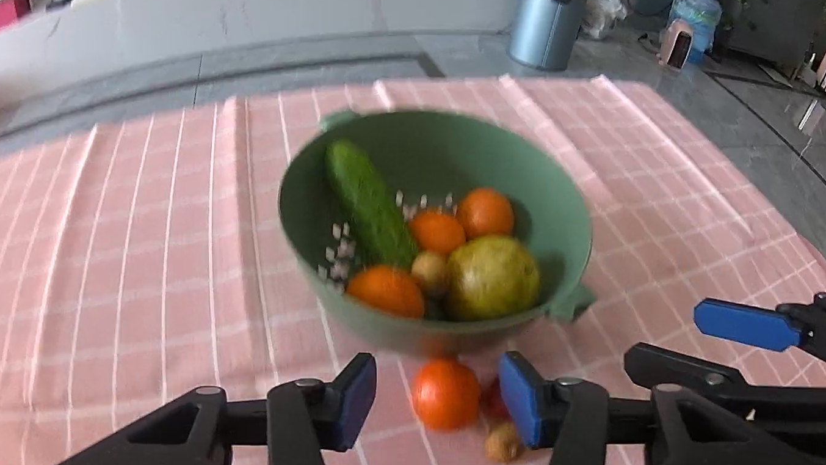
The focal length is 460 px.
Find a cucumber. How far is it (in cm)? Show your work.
Location: (369, 206)
Edge pixels: (348, 215), (390, 195)
Size in pixels = sqrt((390 - 348)^2 + (215 - 195)^2) = 47 px
Real size ≈ 3.0 cm
Depth = focal length * real size / size in pixels = 460 * 3.0 / 47 = 29.4 cm
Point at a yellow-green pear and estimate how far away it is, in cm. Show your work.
Location: (494, 279)
Edge pixels: (449, 281), (540, 271)
Size in pixels = sqrt((540 - 449)^2 + (281 - 271)^2) = 92 px
Real size ≈ 5.6 cm
Depth = focal length * real size / size in pixels = 460 * 5.6 / 92 = 28.0 cm
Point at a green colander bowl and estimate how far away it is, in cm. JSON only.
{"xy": [565, 192], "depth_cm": 30.5}
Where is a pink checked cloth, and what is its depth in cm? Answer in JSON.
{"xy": [101, 241], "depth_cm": 30.6}
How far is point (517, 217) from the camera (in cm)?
35.0
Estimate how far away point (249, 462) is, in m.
0.224
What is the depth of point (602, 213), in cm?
41.0
